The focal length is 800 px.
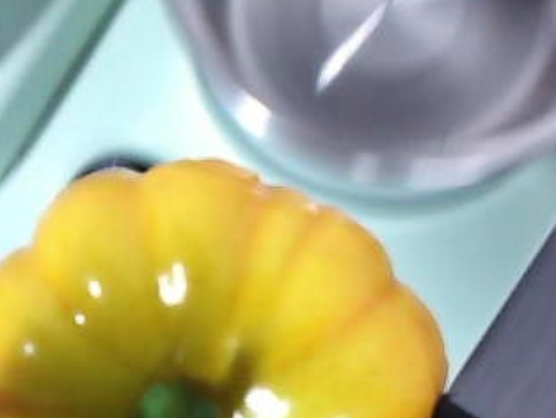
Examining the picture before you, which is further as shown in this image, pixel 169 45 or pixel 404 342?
pixel 169 45

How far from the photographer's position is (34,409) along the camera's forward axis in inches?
3.95

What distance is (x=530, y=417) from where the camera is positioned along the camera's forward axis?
0.35 meters

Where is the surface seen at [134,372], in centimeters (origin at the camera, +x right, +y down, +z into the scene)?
(-1.9, 2.2, 10.3)

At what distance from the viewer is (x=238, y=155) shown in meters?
0.31

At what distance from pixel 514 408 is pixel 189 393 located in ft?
0.92

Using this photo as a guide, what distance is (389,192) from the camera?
0.974 ft

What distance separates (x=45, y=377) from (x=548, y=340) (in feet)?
0.97

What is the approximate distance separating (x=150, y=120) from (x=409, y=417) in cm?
22.5

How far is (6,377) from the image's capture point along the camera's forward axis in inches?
3.97

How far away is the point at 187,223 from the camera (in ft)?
0.35

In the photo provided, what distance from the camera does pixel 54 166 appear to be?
31.0cm

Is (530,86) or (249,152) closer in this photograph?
(530,86)

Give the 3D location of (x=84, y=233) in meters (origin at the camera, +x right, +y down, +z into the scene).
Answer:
(-0.026, 0.003, 0.106)

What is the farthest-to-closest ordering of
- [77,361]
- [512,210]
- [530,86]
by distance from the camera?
1. [512,210]
2. [530,86]
3. [77,361]

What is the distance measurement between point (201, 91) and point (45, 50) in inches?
2.43

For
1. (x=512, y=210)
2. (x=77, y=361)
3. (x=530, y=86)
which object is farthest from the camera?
(x=512, y=210)

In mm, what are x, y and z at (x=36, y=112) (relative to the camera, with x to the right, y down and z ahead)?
(-93, -37, 304)

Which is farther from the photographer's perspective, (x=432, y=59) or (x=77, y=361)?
(x=432, y=59)

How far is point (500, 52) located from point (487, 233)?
2.61 inches

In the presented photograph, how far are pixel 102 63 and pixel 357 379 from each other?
0.783ft

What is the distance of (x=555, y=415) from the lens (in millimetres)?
352

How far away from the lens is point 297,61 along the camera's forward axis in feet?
1.03
